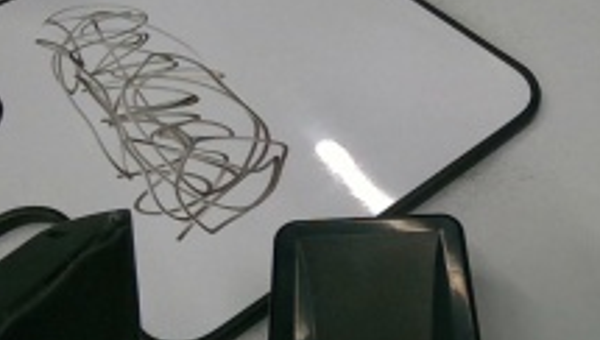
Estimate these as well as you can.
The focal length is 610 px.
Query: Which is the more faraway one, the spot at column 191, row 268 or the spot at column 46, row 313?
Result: the spot at column 191, row 268
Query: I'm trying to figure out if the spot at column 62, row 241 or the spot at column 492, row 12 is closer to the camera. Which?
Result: the spot at column 62, row 241
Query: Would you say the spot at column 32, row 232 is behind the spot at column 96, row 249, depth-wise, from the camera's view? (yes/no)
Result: yes
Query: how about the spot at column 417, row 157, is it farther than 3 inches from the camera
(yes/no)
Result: yes
